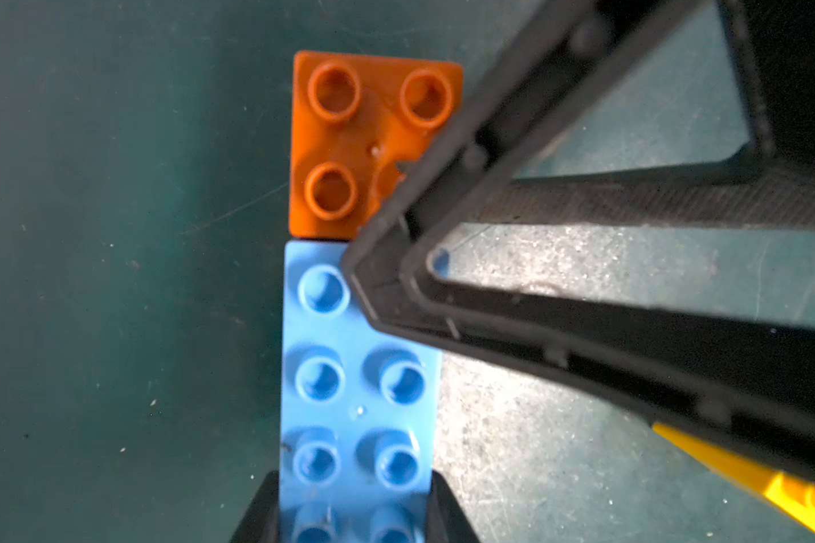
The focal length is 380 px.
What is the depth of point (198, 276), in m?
0.12
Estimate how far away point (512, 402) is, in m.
0.14
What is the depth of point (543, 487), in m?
0.14
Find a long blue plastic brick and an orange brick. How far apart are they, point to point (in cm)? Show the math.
Long blue plastic brick: at (362, 378), depth ≈ 8.2 cm
Orange brick: at (373, 107), depth ≈ 8.2 cm
Offset in the image plane ≈ 5.4 cm
Depth offset = 8.2 − 8.2 = 0.0 cm
Total distance = √(offset in the image plane² + depth offset²) = √(5.4² + 0.0²) = 5.4 cm
